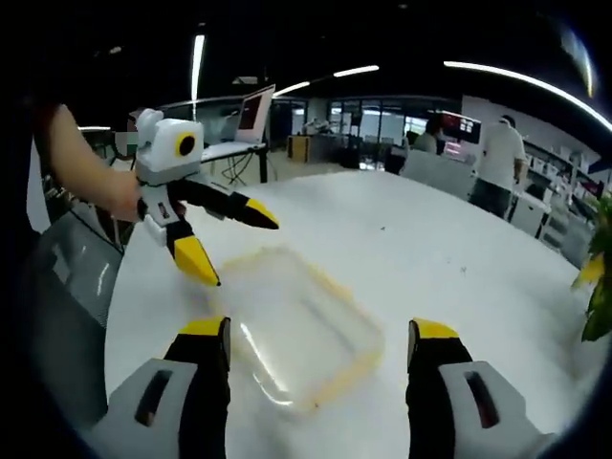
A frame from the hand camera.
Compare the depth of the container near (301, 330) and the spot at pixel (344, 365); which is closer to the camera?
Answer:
spot at pixel (344, 365)
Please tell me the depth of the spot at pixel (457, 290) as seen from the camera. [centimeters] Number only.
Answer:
27.1
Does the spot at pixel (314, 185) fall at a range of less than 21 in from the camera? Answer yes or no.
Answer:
no
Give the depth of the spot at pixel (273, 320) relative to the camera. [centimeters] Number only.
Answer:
23.3
